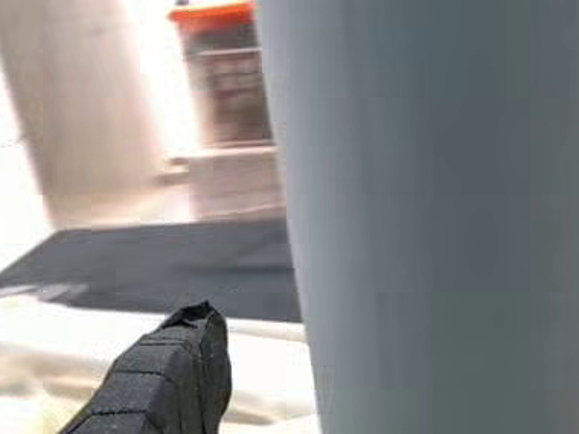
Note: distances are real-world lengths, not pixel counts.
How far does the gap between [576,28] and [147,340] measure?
6.9cm

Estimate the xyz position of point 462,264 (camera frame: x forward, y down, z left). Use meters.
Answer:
(0.049, 0.004, -0.014)

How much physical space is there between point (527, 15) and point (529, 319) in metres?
0.024

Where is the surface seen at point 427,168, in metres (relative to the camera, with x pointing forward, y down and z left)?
(0.048, -0.004, -0.011)

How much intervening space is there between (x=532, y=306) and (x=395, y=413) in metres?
0.016

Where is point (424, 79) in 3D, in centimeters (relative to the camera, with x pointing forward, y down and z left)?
(4.6, -1.0, -1.0)

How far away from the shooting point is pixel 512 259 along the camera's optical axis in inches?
1.90

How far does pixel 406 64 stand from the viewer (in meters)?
0.047

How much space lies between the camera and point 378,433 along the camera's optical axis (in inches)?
2.25

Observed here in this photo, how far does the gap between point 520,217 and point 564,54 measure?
1.2 cm

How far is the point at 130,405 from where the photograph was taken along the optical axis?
0.236 feet

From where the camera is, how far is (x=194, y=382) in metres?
0.086

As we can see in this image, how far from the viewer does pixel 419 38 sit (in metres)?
0.045

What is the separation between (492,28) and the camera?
0.043m

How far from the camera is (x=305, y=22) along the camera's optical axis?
51 millimetres

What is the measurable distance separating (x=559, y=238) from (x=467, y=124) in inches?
0.48

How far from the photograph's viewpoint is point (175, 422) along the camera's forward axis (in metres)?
0.076
